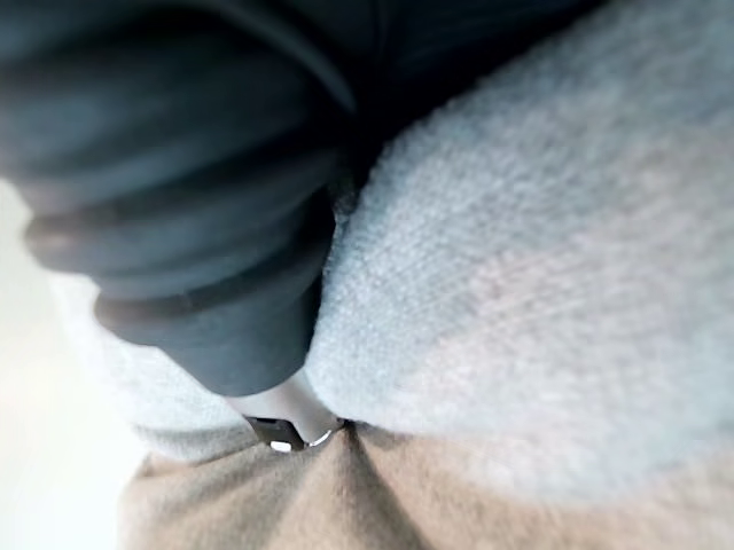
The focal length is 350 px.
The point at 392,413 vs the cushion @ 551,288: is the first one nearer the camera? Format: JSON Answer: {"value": false}
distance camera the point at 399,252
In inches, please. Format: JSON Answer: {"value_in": 2.5}
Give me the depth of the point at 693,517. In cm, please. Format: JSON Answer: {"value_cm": 4.3}
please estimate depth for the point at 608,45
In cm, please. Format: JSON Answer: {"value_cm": 4.2}
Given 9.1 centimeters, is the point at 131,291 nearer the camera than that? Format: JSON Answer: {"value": true}
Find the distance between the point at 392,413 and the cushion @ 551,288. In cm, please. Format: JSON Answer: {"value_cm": 4.4}
